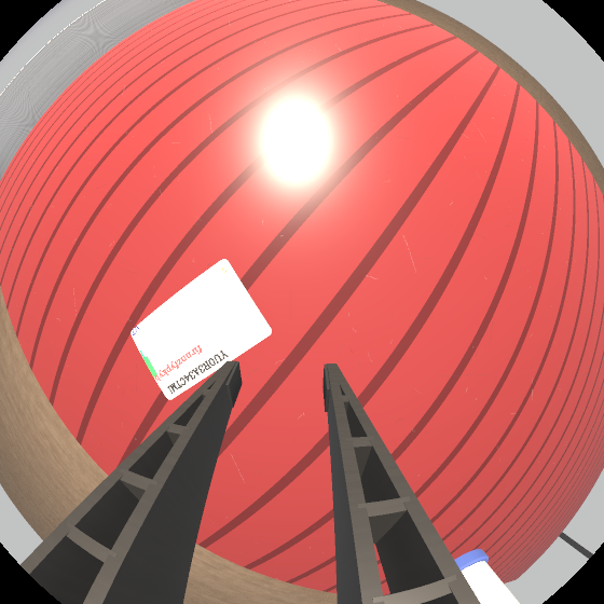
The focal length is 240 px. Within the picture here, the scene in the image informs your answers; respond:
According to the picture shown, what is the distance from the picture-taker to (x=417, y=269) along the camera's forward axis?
0.142 m

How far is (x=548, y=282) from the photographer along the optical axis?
145 millimetres

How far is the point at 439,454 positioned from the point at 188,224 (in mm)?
243

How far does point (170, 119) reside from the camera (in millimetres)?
146

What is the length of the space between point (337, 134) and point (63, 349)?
0.287 metres

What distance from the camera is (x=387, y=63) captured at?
0.515 ft

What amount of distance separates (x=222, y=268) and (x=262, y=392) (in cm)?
7.8

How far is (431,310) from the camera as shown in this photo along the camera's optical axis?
0.140 m

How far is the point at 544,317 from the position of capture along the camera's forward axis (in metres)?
0.143

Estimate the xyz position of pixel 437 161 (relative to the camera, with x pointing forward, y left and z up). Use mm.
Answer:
(148, -109, 113)

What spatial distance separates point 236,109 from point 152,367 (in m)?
0.206

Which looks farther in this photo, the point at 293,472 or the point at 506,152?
the point at 506,152

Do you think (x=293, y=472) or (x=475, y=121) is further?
(x=475, y=121)

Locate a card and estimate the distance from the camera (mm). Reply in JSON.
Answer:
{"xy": [200, 330], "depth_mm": 135}

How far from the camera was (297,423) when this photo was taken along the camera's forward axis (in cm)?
13.4

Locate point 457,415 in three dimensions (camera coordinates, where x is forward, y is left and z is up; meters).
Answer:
(0.136, -0.114, -0.083)

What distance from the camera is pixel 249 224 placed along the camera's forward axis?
5.55 inches
